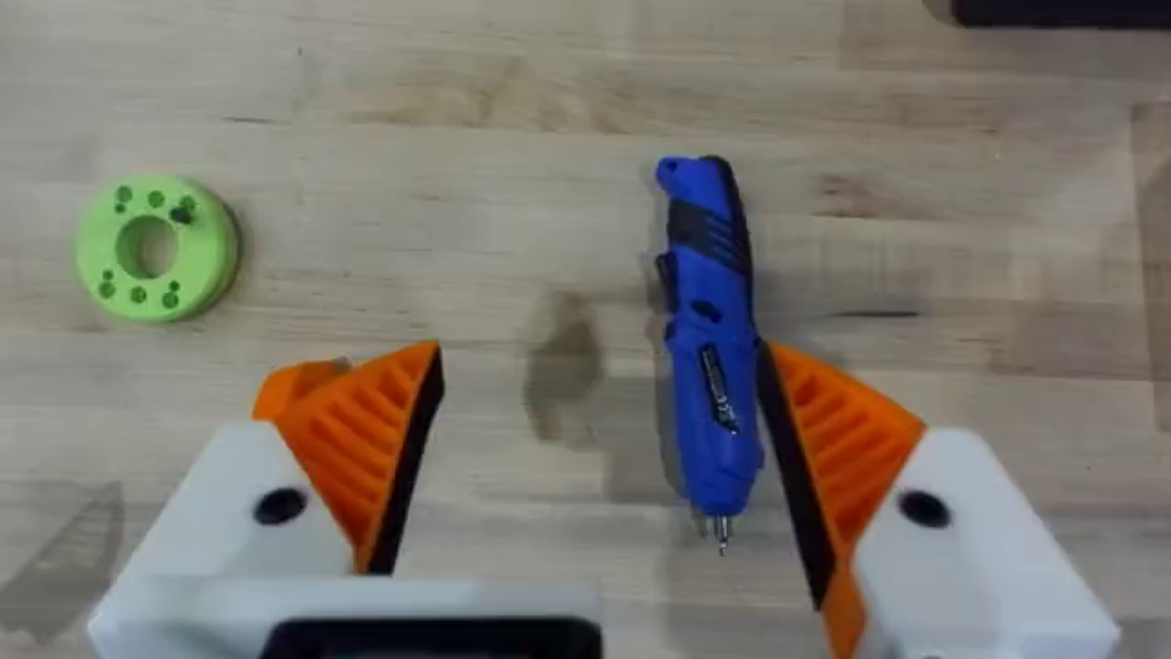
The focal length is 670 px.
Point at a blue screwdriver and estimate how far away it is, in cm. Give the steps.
Pixel: (705, 264)
Opposite edges: (696, 158), (724, 554)
Span in pixels = √((724 − 696)² + (554 − 158)²) = 397 px
True span ≈ 23.9 cm
Distance from the camera = focal length × true span / span in pixels = 670 × 23.9 / 397 = 40.3 cm
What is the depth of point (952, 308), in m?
0.417
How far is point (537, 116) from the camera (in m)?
0.420
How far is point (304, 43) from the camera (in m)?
0.421
